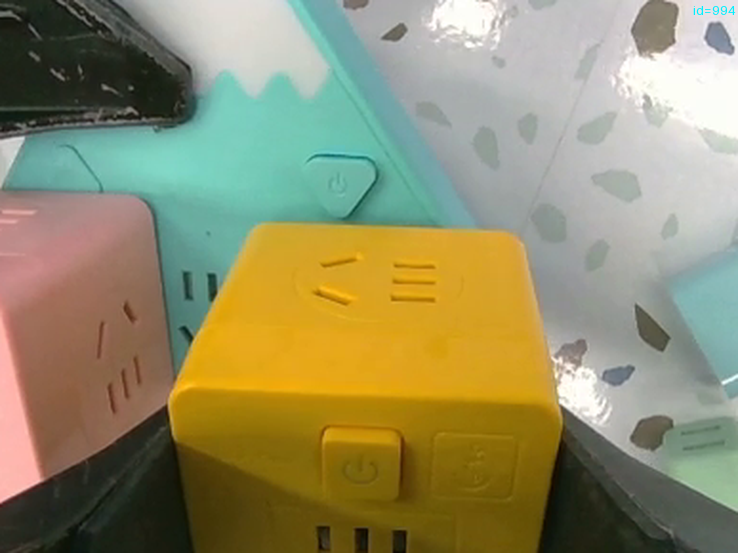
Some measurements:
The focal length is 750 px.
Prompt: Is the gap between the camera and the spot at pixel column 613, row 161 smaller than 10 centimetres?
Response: no

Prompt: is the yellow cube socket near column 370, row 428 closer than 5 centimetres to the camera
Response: no

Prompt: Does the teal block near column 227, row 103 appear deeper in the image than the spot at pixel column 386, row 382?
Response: yes

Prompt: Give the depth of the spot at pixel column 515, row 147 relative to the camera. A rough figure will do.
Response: approx. 27 centimetres

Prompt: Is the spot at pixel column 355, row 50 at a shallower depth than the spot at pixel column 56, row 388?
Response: no

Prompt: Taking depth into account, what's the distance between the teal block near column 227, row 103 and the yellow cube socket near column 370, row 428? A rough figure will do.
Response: approx. 9 centimetres

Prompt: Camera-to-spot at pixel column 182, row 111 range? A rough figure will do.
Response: approx. 16 centimetres

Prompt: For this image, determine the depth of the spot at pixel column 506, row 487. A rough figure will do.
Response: approx. 11 centimetres

